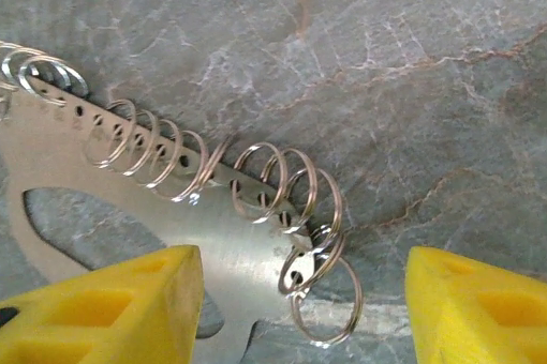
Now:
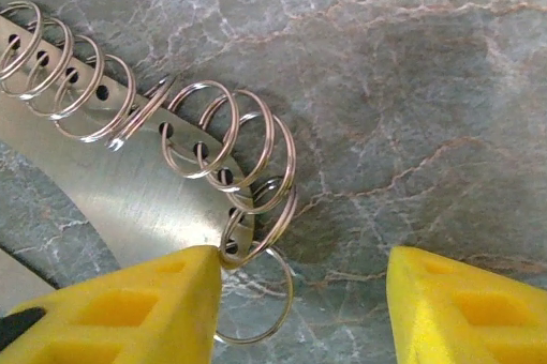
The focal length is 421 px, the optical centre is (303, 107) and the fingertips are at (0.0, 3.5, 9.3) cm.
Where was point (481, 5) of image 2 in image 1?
[455, 58]
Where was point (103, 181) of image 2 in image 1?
[192, 231]
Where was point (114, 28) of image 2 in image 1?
[178, 109]
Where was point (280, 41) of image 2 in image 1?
[301, 105]
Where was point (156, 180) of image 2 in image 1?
[232, 226]
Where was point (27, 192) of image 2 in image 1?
[127, 243]
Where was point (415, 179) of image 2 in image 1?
[425, 208]
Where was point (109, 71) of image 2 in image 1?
[187, 143]
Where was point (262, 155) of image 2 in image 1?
[309, 199]
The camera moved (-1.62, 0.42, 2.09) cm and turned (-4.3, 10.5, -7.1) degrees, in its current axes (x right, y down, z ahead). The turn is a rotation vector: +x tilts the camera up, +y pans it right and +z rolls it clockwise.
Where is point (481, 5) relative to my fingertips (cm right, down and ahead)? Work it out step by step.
Same point in image 1: (455, 58)
Lens distortion: small
Without the rotation = (455, 58) rotated by (4.3, -10.5, 7.1) degrees = (380, 43)
Parallax in x = 380 - 481 = -101 px
Pixels from centre = 380 - 303 = 77 px
Depth = (focal length * move right - pixels from centre * move ahead) / parallax = (421 * (-1.62) - 77 * 2.09) / (-101) = (-682.02 - 160.93) / (-101) = -842.95 / (-101) = 8.3 cm
Right of the camera = (x - centre x) * depth / focal length = (481 - 303) * 8.3 / 421 = 3.5 cm
Down from the camera = (y - centre y) * depth / focal length = (5 - 107) * 8.3 / 421 = -2.0 cm
Offset = (right, down, depth) - fingertips = (3.5, -2.0, 8.3) - (0.0, 3.5, 9.3) = (3.5, -5.5, -1.0) cm
If I closed now, would that point be between the fingertips? no
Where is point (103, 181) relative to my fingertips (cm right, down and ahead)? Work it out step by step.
Same point in image 1: (192, 231)
Lens distortion: small
Without the rotation = (192, 231) rotated by (4.3, -10.5, 7.1) degrees = (94, 185)
Parallax in x = 94 - 103 = -9 px, too small to triangulate
Depth: about 11.1 cm
Right of the camera = (x - centre x) * depth / focal length = (103 - 303) * 11.1 / 421 = -5.3 cm
Down from the camera = (y - centre y) * depth / focal length = (181 - 107) * 11.1 / 421 = 2.0 cm
Offset = (right, down, depth) - fingertips = (-5.3, 2.0, 11.1) - (0.0, 3.5, 9.3) = (-5.3, -1.5, 1.8) cm
If I closed now, would that point be between the fingertips? no
